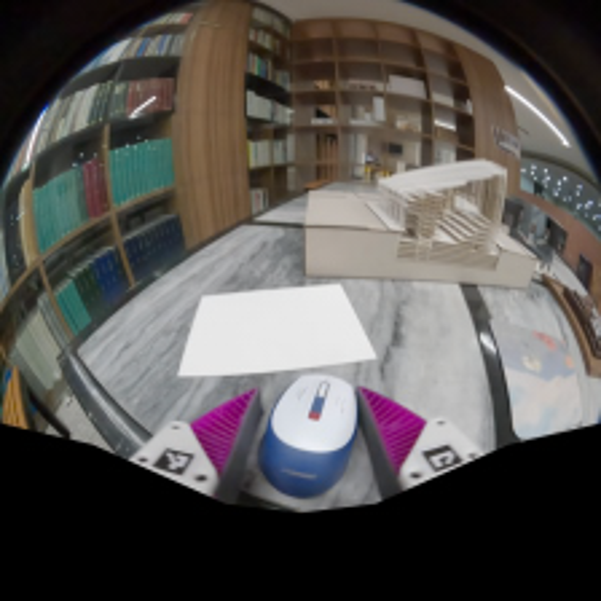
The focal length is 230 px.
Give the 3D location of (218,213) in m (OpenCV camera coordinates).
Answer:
(-0.589, -0.621, 1.530)

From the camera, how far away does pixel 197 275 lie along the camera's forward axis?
399 millimetres

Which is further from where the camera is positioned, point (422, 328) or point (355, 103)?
point (355, 103)

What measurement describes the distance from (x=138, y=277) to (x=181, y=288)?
0.901 m

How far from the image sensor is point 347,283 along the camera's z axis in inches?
14.37

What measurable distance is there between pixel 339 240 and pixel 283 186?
9.412 ft

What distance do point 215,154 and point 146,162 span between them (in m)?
0.585

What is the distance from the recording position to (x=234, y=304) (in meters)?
0.319

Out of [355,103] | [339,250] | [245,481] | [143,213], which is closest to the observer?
[245,481]

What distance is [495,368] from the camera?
20.2cm

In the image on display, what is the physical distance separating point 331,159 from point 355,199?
343.6 cm

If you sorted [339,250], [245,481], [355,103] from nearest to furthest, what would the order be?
[245,481] < [339,250] < [355,103]

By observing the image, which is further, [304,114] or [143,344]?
[304,114]

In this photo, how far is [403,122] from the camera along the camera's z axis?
2.670m

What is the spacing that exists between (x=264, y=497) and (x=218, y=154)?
1780mm

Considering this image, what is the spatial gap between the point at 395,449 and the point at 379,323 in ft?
0.698

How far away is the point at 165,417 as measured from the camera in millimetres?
171

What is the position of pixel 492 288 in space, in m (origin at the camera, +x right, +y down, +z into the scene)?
(0.391, -0.024, 0.358)

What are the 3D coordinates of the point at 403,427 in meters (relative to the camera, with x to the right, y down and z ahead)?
(0.052, 0.065, 0.098)

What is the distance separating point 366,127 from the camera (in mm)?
2051

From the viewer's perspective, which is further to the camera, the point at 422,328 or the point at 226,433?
the point at 422,328

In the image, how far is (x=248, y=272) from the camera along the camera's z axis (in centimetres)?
40.0

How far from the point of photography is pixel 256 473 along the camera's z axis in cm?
13.8
